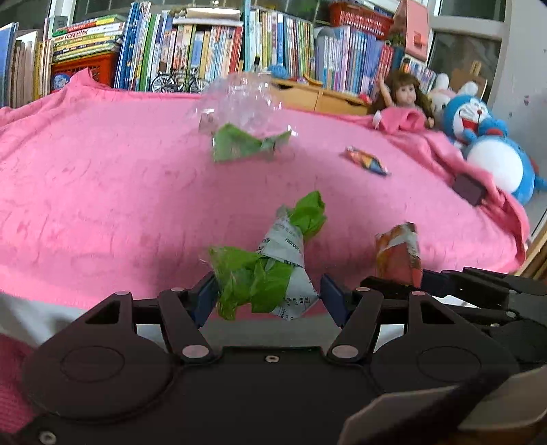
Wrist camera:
Query: Which one is less deep in the scene, the spot at pixel x=475, y=162 or the spot at pixel x=123, y=309?
Result: The spot at pixel x=123, y=309
Query: Between the spot at pixel x=157, y=283 and the green wrap at x=246, y=144, which is nearer the lens? It may not be in the frame, in which case answer null.
Result: The spot at pixel x=157, y=283
Query: how much behind the crumpled green wrapper at x=267, y=270 is the spot at pixel x=77, y=98
It may not be in the frame, in which case answer null.
Result: 302 millimeters
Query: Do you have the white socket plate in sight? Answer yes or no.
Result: No
Query: How far away does the doll at x=403, y=99 sit from the point where this was shot? It may not be in the frame, in which case answer null.
Result: 626 millimeters
